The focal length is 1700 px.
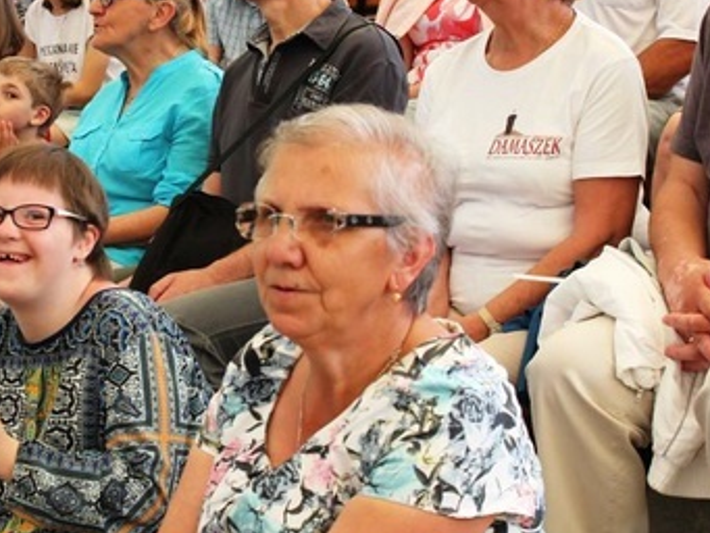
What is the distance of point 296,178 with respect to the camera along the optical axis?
2151 millimetres

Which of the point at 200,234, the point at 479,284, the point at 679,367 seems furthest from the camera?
the point at 200,234

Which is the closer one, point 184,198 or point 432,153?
point 432,153

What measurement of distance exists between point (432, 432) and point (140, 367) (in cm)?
100

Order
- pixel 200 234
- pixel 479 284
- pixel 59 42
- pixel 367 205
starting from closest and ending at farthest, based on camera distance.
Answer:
pixel 367 205, pixel 479 284, pixel 200 234, pixel 59 42

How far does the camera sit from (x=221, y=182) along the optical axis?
4171mm

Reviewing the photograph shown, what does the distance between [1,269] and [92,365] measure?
23cm

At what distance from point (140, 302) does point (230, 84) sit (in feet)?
4.40

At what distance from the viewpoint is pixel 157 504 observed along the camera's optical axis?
9.24 ft

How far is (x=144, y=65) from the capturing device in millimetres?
4775

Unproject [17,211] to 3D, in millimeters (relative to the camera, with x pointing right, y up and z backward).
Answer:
(-596, 97, -2979)

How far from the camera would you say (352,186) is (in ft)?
7.00

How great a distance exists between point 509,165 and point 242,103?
985mm

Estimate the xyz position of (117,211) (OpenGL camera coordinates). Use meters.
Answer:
(-0.66, 0.15, -4.69)

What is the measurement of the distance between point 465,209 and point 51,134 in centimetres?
210

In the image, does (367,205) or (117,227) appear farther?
(117,227)

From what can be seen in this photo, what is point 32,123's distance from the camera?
16.4ft

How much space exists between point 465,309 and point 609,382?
62 cm

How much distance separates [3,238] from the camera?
2.95 m

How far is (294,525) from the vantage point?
2102 millimetres

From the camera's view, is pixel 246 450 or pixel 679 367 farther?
pixel 679 367

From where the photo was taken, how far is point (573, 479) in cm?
283

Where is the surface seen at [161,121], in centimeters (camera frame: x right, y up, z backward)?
(-53, 39, -460)
